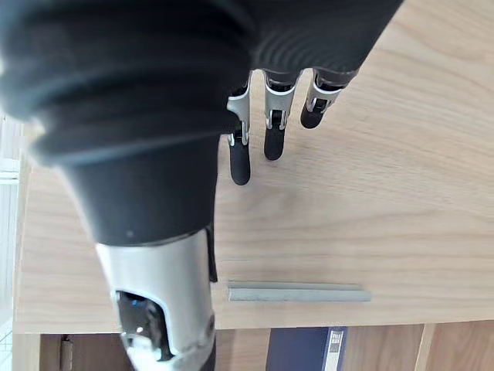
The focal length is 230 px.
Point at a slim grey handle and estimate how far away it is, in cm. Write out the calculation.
Position in the image: (299, 294)
Edges: (299, 283), (299, 301)
Size in pixels = 301 - 283 = 18 px
Physical size ≈ 1.5 cm
Distance from the camera = focal length · physical size / size in pixels = 230 · 1.5 / 18 = 19.2 cm
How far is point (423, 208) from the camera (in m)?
0.238
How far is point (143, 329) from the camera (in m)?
0.063
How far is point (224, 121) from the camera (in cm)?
5.9
